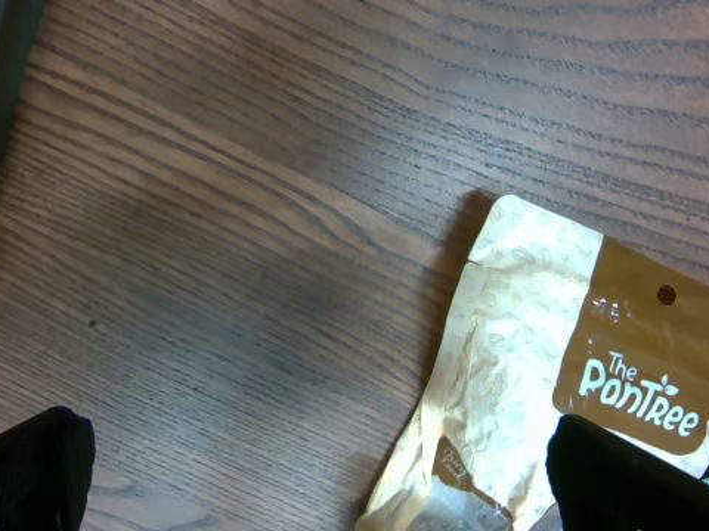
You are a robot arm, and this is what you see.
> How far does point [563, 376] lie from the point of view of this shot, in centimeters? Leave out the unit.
17.8
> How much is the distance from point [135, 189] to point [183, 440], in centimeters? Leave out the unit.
11.5
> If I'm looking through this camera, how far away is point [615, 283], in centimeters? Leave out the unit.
18.4
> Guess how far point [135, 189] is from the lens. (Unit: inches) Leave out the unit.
7.5
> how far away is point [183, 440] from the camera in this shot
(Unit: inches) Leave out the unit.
8.4
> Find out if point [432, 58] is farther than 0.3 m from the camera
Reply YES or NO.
NO.
